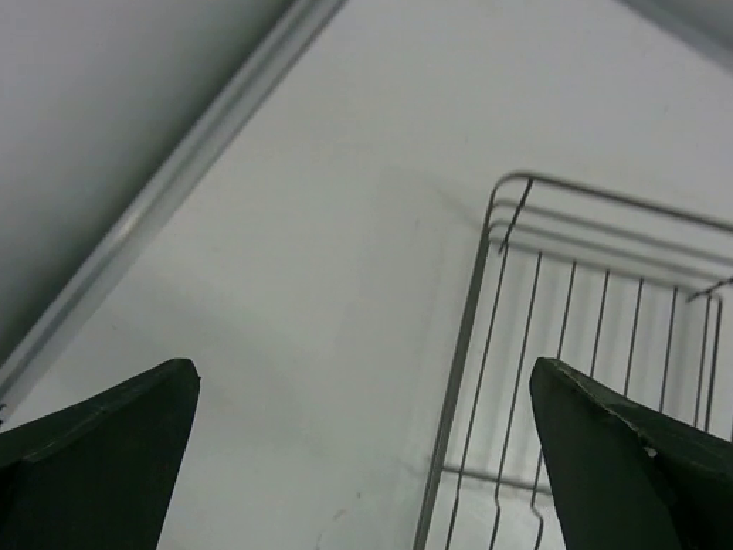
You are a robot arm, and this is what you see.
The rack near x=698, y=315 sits 43.4cm from the gripper's fingertips.
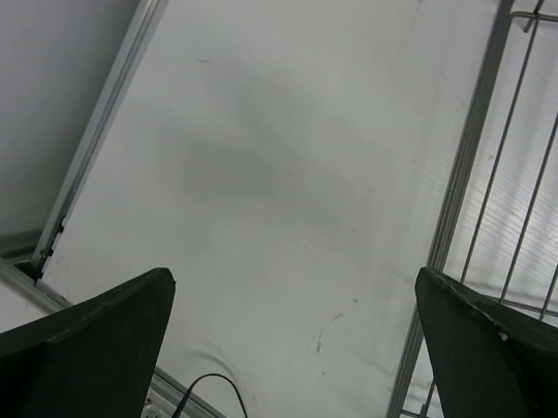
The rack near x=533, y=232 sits 22.5cm from the gripper's fingertips.
